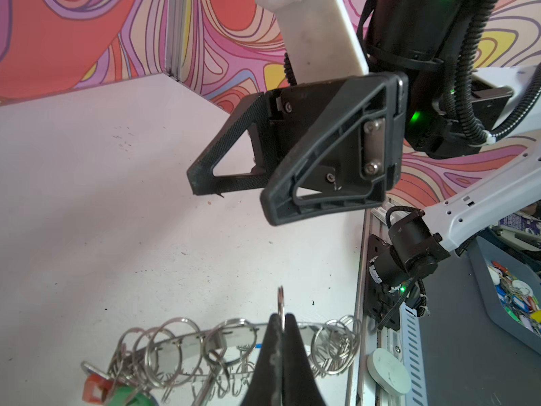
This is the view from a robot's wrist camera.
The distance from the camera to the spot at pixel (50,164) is 38 cm.
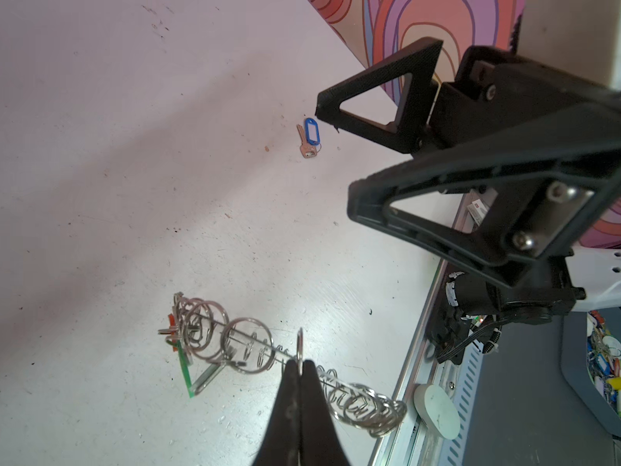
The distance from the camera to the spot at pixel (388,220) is 11 cm.
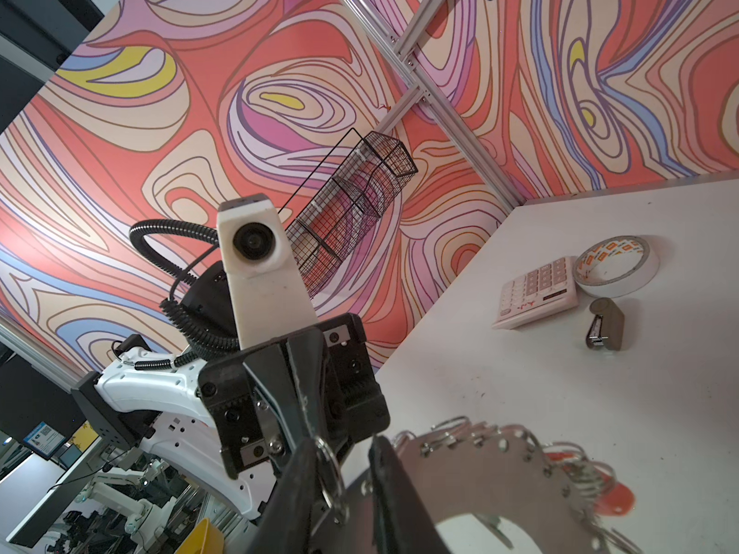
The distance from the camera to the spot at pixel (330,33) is 71 cm.
